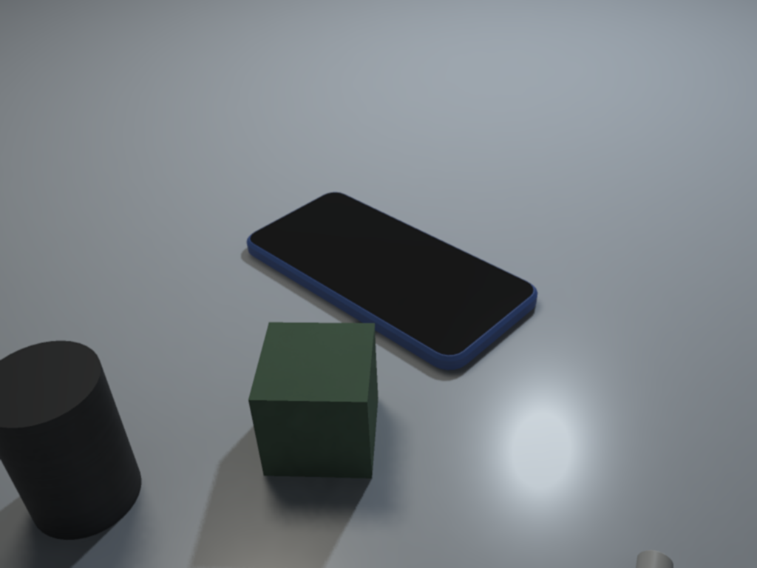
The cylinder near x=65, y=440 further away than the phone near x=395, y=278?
Nope

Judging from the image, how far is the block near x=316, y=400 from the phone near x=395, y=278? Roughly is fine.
12 cm

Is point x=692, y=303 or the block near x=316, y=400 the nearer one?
The block near x=316, y=400

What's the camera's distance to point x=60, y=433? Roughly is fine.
23 cm

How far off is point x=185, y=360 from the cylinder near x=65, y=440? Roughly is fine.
10 cm

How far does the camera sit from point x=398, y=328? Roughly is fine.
32 cm

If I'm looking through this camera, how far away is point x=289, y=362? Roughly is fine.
26 cm

